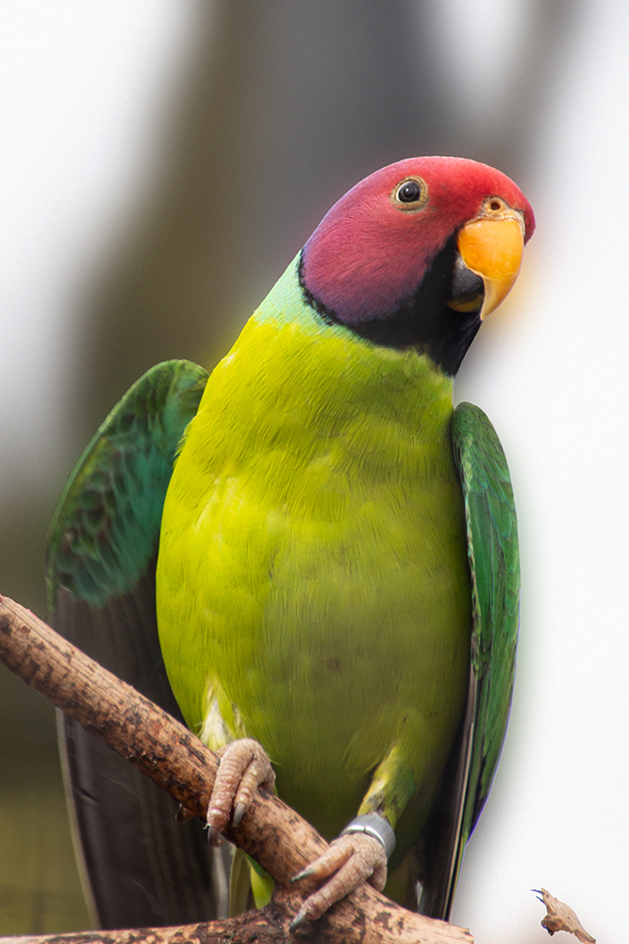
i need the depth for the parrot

Roughly 161 mm

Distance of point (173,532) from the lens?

Roughly 172 mm

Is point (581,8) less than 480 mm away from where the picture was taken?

Yes

